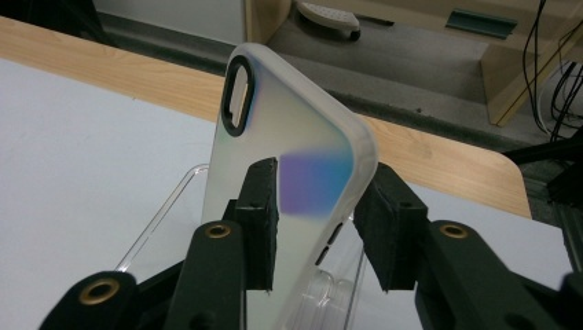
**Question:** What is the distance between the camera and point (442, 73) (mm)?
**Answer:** Around 1541mm

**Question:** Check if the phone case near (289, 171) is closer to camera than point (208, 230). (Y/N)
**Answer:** N

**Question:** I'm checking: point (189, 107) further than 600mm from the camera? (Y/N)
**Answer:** N

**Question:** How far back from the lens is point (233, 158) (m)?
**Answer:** Around 0.156m

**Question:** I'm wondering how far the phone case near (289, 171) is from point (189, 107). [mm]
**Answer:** Around 256mm

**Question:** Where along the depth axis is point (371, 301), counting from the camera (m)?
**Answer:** Around 0.193m

